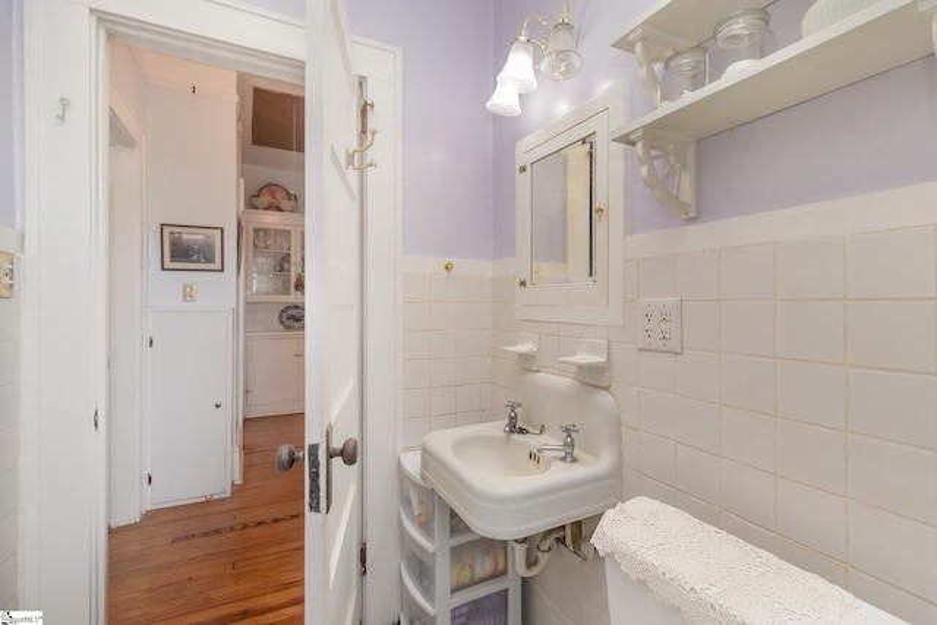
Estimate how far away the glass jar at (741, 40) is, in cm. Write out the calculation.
Endpoints: (767, 9), (708, 81)
Real span: about 16.2 cm
Span in pixels = sqrt((767 - 708)^2 + (81 - 9)^2) = 93 px
Focal length: about 400 px
Distance from the camera = focal length * real span / span in pixels = 400 * 16.2 / 93 = 69.7 cm
